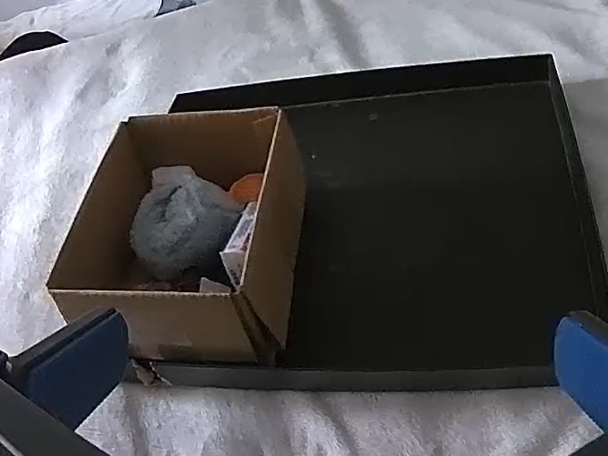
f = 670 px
> Moving the black tray at 447,227 away from the photo's centre by pulling: which side is the puller on, right or left?
right
> To put the black tray at 447,227 dead centre, is aiming the camera a bit more to the right the correct fix?
yes
